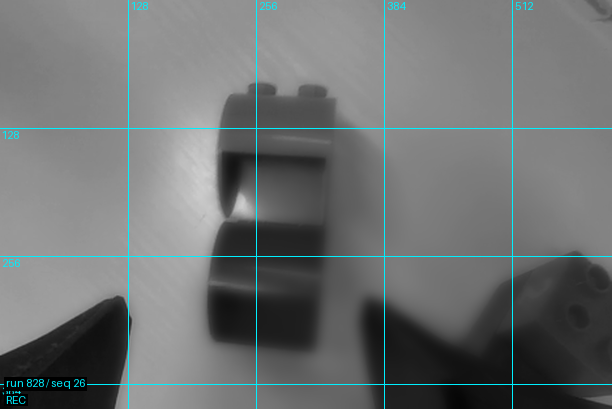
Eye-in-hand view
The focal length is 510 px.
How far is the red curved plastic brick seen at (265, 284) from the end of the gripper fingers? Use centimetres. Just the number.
1.1
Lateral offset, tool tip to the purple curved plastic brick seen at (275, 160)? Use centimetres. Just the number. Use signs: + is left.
-1.0
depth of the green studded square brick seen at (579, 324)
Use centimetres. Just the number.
15.0
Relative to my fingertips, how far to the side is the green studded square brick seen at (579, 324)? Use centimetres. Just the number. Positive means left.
-9.9
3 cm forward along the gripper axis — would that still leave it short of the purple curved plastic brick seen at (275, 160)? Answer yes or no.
Yes.
